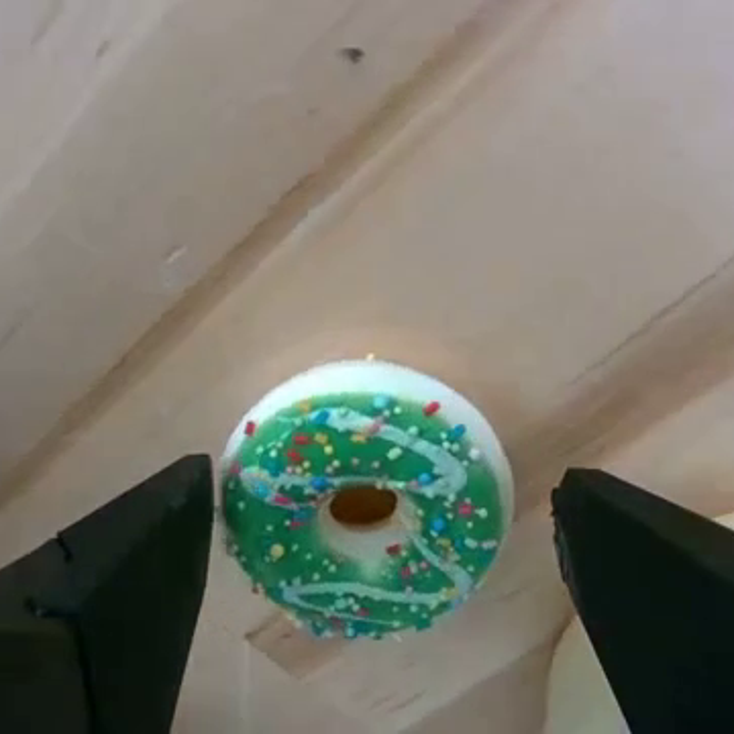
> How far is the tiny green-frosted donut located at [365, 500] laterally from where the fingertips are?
The side offset from the fingertips to the tiny green-frosted donut located at [365, 500] works out to 4 mm left.
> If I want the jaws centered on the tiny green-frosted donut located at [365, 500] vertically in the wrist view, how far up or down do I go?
In the gripper frame, the vertical correction needed to align with the tiny green-frosted donut located at [365, 500] is 7 mm down.
